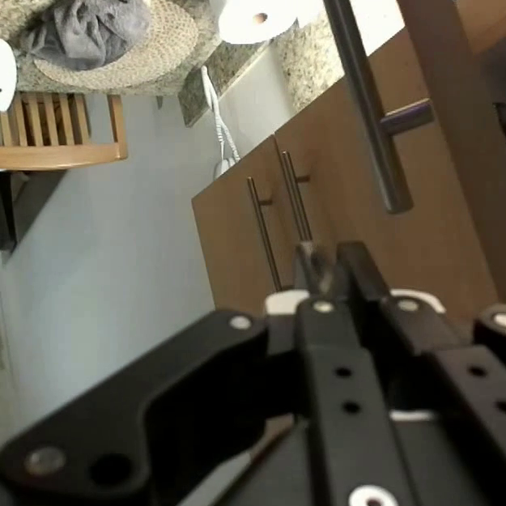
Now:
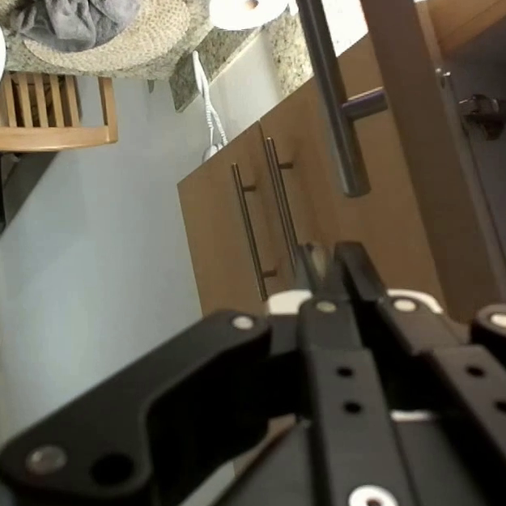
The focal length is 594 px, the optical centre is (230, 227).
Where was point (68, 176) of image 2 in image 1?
[78, 194]
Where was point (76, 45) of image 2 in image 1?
[86, 64]
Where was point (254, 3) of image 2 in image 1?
[263, 17]
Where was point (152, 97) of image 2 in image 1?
[161, 113]
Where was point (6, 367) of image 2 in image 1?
[19, 385]
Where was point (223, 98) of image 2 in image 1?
[232, 112]
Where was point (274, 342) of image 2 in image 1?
on the gripper
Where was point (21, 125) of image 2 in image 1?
[31, 144]
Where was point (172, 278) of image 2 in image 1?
[185, 294]
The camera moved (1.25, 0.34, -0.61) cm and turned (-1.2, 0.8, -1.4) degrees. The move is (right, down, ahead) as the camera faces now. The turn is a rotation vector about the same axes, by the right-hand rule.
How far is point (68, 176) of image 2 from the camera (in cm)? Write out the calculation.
Match in image 1: (78, 194)
Lens distortion: small
Corrected for the turn = (78, 194) rotated by (1.2, -0.8, 1.4) degrees = (70, 178)
Shift in x = 70 − 68 = 2 px, too small to triangulate
Depth ≈ 259.4 cm
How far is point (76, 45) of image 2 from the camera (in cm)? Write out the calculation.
Match in image 1: (86, 64)
Lens distortion: small
Corrected for the turn = (86, 64) rotated by (1.2, -0.8, 1.4) degrees = (81, 46)
Shift in x = 81 − 76 = 5 px, too small to triangulate
Depth ≈ 128.1 cm
